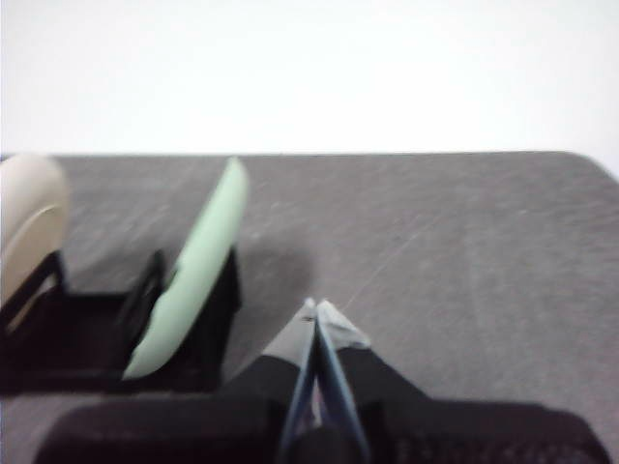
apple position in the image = Apple not visible
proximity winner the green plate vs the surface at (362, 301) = green plate
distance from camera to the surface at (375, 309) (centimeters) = 45.7
